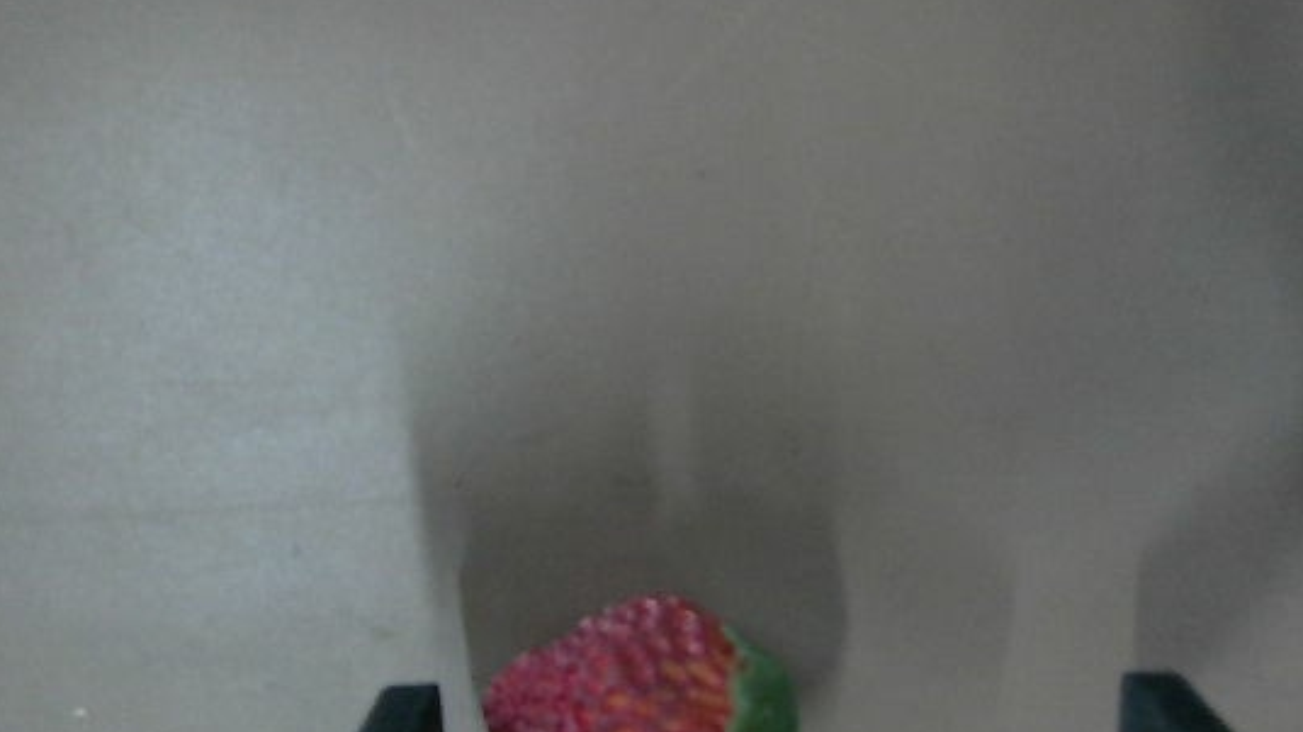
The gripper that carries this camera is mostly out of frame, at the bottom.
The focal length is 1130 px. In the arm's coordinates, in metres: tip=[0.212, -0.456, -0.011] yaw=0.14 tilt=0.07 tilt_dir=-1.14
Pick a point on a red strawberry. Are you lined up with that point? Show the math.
Red strawberry: at (645, 728)
Spot straight below the gripper: (774, 706)
Gap right in the picture: about -0.017 m
Gap up in the picture: about 0.014 m
Picture right, in the arm's axes = (cos(yaw), sin(yaw)) = (cos(0.14), sin(0.14)) = (0.990, 0.140)
Picture up, in the arm's axes = (-sin(yaw), cos(yaw)) = (-0.140, 0.990)
Move = gap right * picture right + gap up * picture up = -0.017 * (0.990, 0.140) + 0.014 * (-0.140, 0.990) = (-0.019, 0.011) m
Goal = tip + move = (0.212, -0.456) + (-0.019, 0.011) = (0.193, -0.445) m
Length of the move = sqrt((-0.019)^2 + 0.011^2) = 0.022 m
Lined up (within 0.02 m)? 0.022 >= 0.02, so no
